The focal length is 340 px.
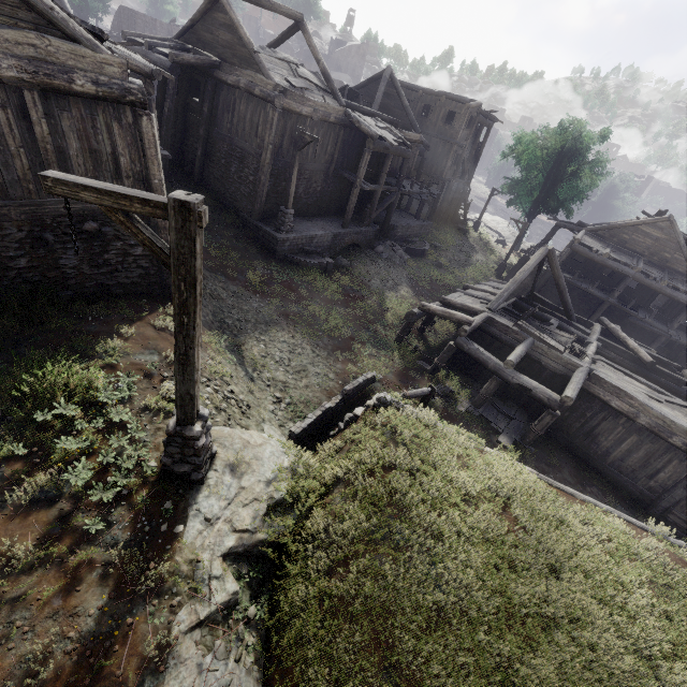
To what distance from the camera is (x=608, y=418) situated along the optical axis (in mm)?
13711

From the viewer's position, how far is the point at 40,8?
20.0 ft

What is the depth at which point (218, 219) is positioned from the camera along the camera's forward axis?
59.6 feet

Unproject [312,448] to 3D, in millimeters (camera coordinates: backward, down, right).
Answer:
(-10227, 3116, -911)

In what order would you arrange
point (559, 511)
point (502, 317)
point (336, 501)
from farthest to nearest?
point (502, 317), point (559, 511), point (336, 501)

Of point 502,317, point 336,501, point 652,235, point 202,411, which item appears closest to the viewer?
point 202,411

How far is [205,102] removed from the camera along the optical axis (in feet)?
58.5

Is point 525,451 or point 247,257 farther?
point 247,257

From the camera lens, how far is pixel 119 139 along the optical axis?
788cm

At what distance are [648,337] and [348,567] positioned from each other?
32.7m

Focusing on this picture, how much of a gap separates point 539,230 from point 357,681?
255 feet

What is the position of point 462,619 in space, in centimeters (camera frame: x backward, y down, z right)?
(-499, 401, 172)

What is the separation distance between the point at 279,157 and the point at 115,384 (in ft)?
48.2

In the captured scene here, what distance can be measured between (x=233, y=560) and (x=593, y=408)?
14.6m

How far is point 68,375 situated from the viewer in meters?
6.88

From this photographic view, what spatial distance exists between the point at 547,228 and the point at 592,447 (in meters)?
68.4

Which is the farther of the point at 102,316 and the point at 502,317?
the point at 502,317

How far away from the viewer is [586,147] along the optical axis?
104ft

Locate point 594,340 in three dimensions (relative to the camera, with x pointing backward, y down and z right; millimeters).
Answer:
(-17531, -137, 12792)

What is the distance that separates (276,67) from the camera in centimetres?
1609

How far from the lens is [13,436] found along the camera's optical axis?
228 inches

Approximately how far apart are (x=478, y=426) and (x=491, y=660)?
9915 mm

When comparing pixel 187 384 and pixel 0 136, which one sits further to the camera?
pixel 0 136
